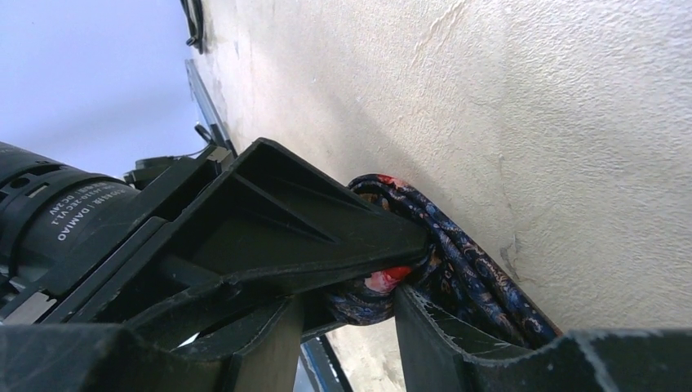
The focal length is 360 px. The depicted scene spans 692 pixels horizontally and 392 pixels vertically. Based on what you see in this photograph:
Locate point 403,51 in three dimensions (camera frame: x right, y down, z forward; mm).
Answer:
(20, -58, 136)

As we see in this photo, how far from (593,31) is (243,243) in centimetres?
11.7

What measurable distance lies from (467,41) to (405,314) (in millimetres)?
87

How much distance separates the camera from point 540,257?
106 millimetres

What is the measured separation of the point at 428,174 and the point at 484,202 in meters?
0.029

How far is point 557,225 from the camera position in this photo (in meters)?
0.099

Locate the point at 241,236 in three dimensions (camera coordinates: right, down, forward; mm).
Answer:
(-40, 13, 127)

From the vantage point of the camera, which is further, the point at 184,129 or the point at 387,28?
the point at 184,129

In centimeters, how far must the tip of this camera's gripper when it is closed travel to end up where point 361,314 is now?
1.5

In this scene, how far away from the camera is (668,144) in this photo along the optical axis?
72mm

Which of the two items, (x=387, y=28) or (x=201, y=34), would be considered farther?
(x=201, y=34)

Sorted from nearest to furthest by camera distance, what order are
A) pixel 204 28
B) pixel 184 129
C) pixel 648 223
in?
pixel 648 223
pixel 204 28
pixel 184 129

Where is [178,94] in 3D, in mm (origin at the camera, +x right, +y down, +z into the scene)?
(-368, -225, 744)

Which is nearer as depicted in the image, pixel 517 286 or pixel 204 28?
pixel 517 286

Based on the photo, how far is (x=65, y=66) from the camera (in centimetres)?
61.2

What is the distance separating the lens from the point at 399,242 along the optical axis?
138mm

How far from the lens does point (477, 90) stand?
0.110 meters

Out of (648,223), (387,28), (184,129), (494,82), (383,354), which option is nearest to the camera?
(648,223)

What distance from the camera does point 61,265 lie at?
4.03 inches

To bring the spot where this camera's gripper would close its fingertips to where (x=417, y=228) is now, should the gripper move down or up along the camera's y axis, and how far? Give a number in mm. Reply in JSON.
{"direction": "up", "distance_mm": 25}

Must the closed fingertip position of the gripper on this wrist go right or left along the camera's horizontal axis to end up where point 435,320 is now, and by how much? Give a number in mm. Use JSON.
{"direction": "right", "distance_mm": 24}

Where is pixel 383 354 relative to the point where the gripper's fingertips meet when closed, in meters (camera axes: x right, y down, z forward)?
(0.023, 0.066, 0.087)

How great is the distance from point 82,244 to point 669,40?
0.510ft

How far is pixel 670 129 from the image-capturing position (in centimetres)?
7.1

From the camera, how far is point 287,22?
230 millimetres

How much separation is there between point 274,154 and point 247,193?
0.069 ft

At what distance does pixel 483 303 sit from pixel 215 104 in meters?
0.572
